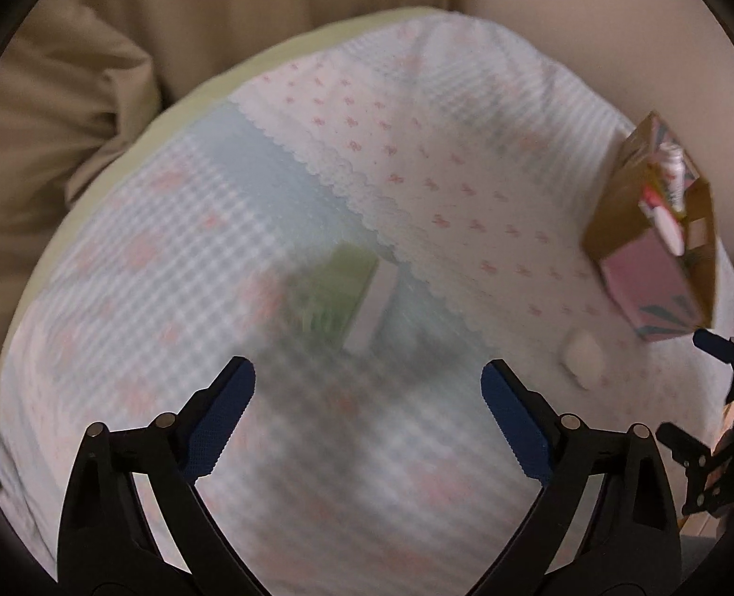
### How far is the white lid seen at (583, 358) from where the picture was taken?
21.2 centimetres

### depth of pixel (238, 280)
22.5 centimetres

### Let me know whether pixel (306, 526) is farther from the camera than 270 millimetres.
no

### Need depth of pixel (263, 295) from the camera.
22.3 centimetres

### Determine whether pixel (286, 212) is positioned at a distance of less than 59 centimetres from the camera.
yes

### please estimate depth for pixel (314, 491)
18.2 centimetres

